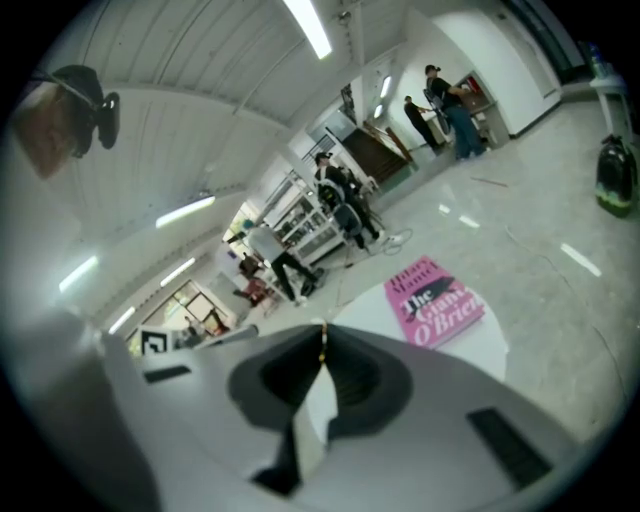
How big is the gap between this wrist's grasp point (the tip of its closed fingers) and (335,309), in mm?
1749

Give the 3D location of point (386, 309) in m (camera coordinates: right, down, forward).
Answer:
(0.176, 0.167, 0.396)

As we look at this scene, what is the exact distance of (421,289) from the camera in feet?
1.076

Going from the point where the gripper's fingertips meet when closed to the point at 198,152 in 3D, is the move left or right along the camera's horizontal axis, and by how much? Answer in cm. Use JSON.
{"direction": "left", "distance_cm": 187.5}

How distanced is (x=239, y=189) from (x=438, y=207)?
415.8 cm

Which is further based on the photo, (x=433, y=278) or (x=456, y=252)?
(x=456, y=252)

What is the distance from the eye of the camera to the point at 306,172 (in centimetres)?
311.0

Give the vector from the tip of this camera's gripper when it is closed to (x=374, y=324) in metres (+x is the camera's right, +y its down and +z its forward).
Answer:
(0.145, 0.153, 0.279)

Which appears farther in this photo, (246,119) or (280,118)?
(280,118)

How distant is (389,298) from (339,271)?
6.781ft

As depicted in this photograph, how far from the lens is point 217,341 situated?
18.0 centimetres

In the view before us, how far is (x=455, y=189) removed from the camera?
5.411 feet

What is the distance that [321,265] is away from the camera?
10.887 ft

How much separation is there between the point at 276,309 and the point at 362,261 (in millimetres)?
2308

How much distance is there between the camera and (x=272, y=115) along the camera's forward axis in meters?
2.104

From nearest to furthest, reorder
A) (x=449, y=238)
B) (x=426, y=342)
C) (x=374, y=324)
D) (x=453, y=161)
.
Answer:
(x=426, y=342) → (x=374, y=324) → (x=449, y=238) → (x=453, y=161)

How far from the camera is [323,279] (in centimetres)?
264.2

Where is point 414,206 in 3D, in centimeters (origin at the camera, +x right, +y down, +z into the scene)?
(149.1, -74.6, 223.7)

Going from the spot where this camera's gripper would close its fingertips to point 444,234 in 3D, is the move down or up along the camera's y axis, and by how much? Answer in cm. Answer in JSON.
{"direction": "up", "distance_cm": 22.3}

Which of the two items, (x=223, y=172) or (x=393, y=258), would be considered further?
(x=223, y=172)

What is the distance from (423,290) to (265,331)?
315.5 centimetres

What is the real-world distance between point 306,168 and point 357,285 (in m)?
2.720

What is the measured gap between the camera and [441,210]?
5.262 feet

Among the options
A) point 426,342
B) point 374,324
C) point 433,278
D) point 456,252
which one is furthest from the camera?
point 456,252

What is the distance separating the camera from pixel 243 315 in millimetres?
4936

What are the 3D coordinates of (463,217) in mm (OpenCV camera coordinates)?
(1445, -352, 1218)

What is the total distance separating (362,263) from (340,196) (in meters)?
0.983
